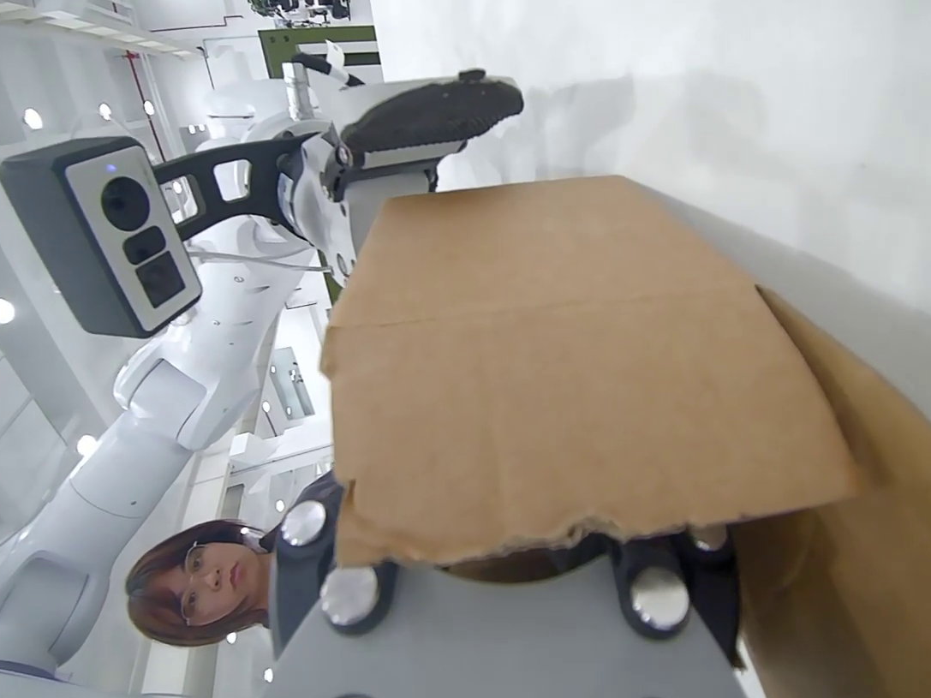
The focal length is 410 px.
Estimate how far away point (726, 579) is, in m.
0.062
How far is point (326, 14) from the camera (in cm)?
400.1
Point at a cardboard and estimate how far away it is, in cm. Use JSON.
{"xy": [545, 365], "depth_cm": 6.6}
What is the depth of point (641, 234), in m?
0.095
